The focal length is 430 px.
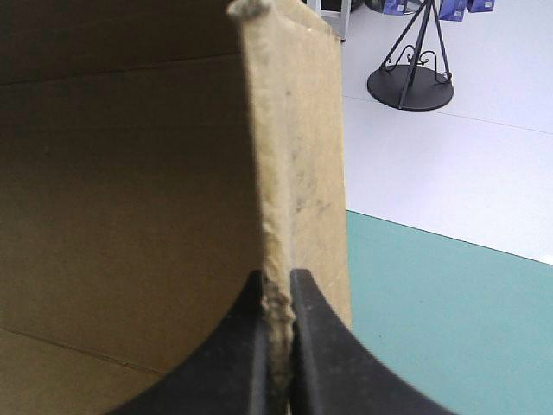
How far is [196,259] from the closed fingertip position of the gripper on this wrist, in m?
0.126

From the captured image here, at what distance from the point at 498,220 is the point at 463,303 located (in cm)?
151.5

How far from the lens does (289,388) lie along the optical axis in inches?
3.85

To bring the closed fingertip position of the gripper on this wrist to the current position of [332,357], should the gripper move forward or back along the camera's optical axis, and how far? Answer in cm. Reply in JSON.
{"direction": "back", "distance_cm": 4.6}

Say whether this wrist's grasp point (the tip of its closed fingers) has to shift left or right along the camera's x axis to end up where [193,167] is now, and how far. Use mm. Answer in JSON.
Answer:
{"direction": "left", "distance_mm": 45}

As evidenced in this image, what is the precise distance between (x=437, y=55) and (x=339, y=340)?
132.21 inches

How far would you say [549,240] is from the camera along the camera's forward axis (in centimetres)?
186.0

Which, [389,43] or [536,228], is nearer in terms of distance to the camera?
[536,228]

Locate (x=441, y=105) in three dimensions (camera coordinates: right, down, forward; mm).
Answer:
(1023, -509, 2655)

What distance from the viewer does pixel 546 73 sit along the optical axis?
112.81 inches

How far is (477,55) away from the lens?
10.081 feet

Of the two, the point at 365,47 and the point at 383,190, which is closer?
the point at 383,190

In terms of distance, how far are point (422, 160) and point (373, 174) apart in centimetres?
29.1

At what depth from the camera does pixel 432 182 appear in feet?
6.994

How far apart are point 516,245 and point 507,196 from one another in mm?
300

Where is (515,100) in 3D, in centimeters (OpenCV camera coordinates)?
(147.7, -53.4, 265.5)

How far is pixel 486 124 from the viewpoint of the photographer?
2.486m

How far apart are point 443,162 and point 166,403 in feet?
7.769

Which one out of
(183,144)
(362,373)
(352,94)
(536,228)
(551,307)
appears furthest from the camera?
(352,94)

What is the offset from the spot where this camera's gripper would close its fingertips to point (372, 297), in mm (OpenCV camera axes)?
(143, 132, 513)

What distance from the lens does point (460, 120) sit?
2521 mm

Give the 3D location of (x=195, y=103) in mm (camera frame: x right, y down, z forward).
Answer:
(-41, -43, 218)

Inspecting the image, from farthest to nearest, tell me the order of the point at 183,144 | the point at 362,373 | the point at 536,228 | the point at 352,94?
the point at 352,94, the point at 536,228, the point at 183,144, the point at 362,373

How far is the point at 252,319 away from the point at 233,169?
13.7 cm

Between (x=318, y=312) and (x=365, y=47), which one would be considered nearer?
(x=318, y=312)

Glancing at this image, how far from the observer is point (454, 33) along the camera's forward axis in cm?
330.6

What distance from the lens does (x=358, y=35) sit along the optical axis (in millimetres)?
3328
